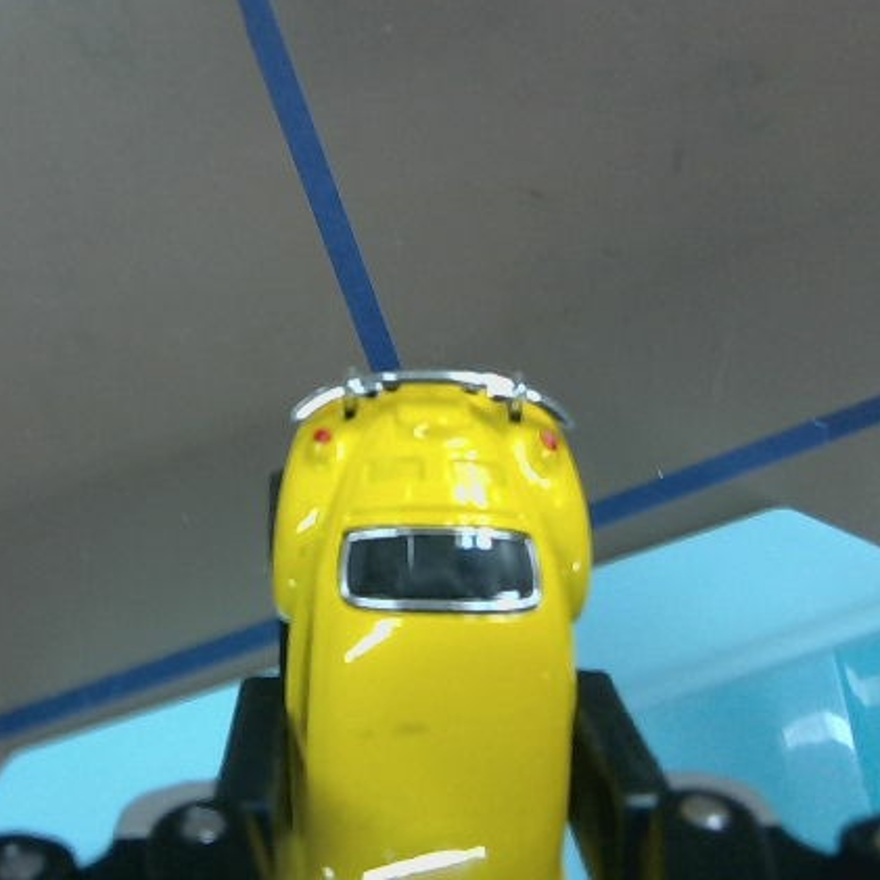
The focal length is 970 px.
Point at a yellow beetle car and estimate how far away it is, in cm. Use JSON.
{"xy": [433, 513], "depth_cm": 13.8}
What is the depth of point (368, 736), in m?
0.127
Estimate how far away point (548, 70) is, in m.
0.312
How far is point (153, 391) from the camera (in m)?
0.326
